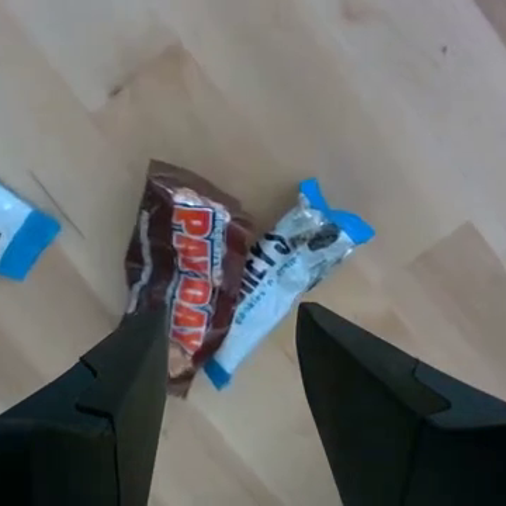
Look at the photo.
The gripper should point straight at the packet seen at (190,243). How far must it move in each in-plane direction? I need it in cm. left 1.4 / up 0.2
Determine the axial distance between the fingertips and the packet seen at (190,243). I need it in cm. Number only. 5.3
